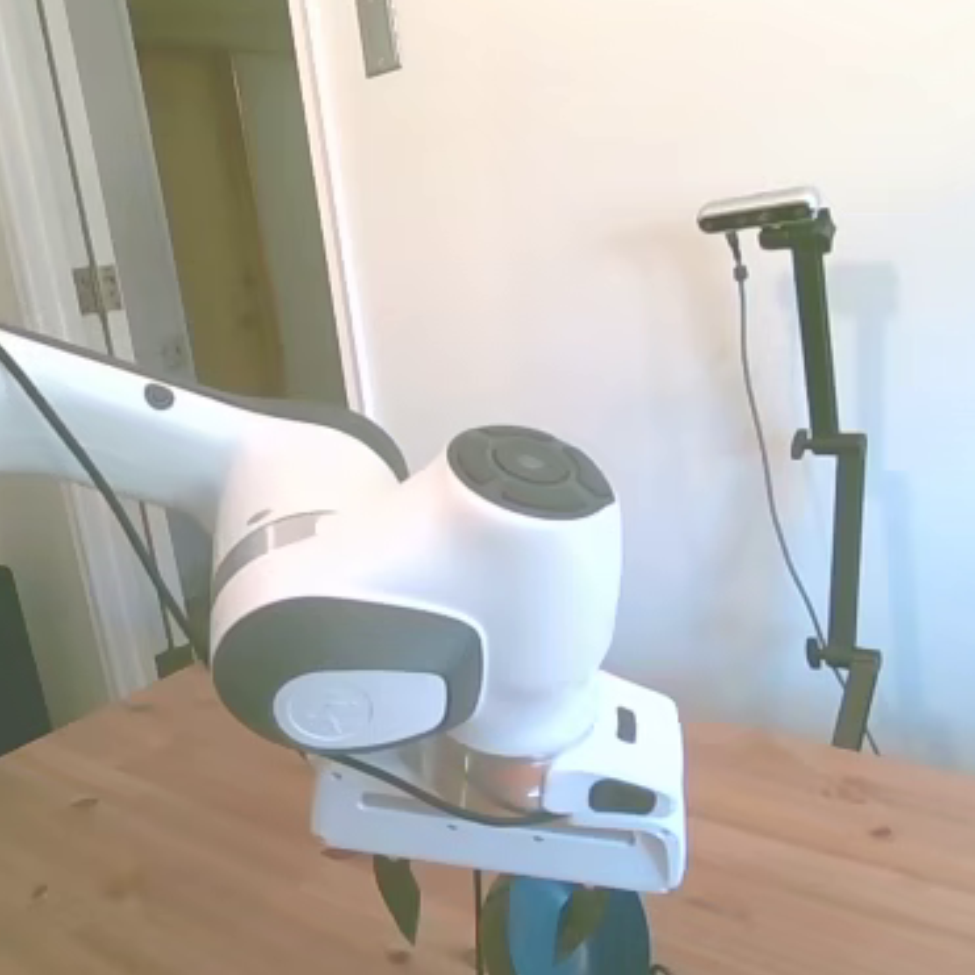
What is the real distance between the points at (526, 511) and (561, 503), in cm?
1.5
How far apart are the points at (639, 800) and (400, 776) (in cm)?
11.8
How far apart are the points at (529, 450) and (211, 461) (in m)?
0.156
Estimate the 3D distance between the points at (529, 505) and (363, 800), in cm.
22.0
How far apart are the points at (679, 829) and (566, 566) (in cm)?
17.5
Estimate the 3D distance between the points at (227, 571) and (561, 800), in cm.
18.7
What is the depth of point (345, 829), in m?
0.545
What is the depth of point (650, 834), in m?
0.508
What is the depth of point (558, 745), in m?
0.458
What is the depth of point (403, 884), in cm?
57.7
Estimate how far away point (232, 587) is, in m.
0.419
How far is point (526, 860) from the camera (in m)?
0.536
